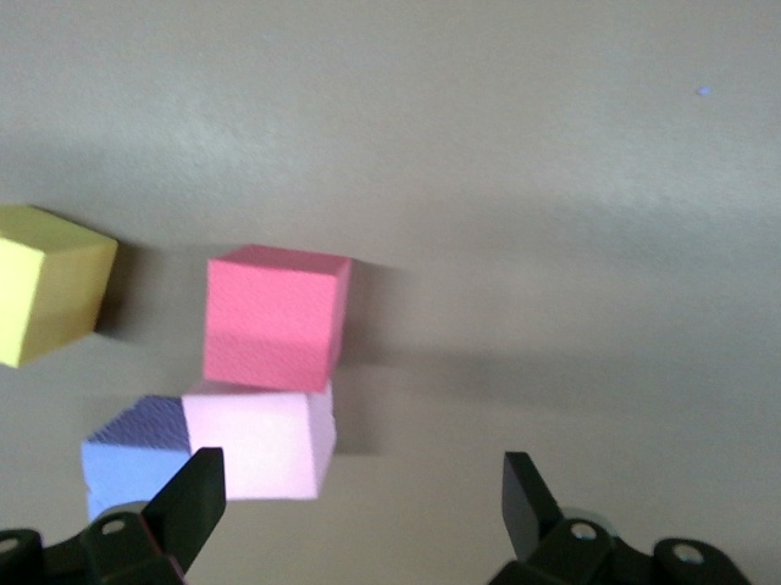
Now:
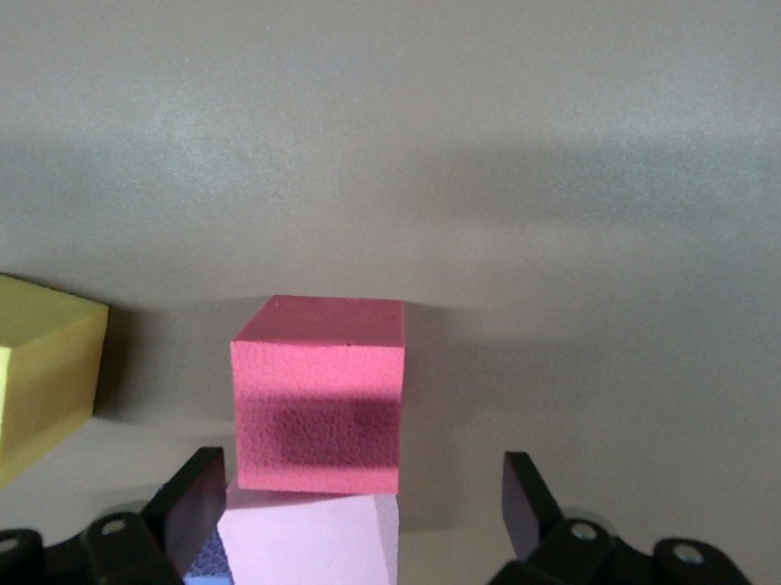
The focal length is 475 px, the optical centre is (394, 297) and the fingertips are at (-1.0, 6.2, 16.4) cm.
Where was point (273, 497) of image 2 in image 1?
[230, 390]
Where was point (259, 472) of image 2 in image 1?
[220, 366]
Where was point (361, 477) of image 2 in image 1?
[297, 376]
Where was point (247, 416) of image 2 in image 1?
[215, 320]
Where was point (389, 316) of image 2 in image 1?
[335, 262]
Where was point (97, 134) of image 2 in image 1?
[124, 105]
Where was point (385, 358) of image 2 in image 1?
[322, 284]
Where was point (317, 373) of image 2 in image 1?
[271, 291]
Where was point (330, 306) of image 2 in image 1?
[291, 254]
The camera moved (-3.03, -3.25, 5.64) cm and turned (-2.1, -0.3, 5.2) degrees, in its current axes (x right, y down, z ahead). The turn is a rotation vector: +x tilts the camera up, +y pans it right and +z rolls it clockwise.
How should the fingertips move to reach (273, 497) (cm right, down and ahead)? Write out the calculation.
Match in image 1: (230, 390)
Lens distortion: small
With the camera's turn undone = (230, 390) rotated by (2.1, 0.3, -5.2) degrees = (242, 386)
Shift in y = 386 - 497 = -111 px
Pixels from centre = 386 - 297 = 89 px
Depth = (focal length * move down - pixels from centre * move ahead) / shift = (475 * (-3.25) - 89 * 5.64) / (-111) = (-1543.75 - 501.96) / (-111) = -2045.71 / (-111) = 18.4 cm
Right of the camera = (x - centre x) * depth / focal length = (273 - 394) * 18.4 / 475 = -4.7 cm
Down from the camera = (y - centre y) * depth / focal length = (497 - 297) * 18.4 / 475 = 7.7 cm
From the fingertips = (right, down, depth) - fingertips = (-4.7, 7.7, 18.4) - (-1.0, 6.2, 16.4) = (-3.7, 1.5, 2.0) cm
Between the fingers? no
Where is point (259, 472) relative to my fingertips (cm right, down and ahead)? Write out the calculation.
Match in image 1: (220, 366)
Lens distortion: small
With the camera's turn undone = (220, 366) rotated by (2.1, 0.3, -5.2) degrees = (230, 363)
Shift in y = 363 - 472 = -109 px
Pixels from centre = 363 - 297 = 66 px
Depth = (focal length * move down - pixels from centre * move ahead) / shift = (475 * (-3.25) - 66 * 5.64) / (-109) = (-1543.75 - 372.24) / (-109) = -1915.99 / (-109) = 17.6 cm
Right of the camera = (x - centre x) * depth / focal length = (259 - 394) * 17.6 / 475 = -5.0 cm
Down from the camera = (y - centre y) * depth / focal length = (472 - 297) * 17.6 / 475 = 6.5 cm
From the fingertips = (right, down, depth) - fingertips = (-5.0, 6.5, 17.6) - (-1.0, 6.2, 16.4) = (-4.0, 0.3, 1.2) cm
Between the fingers? maybe
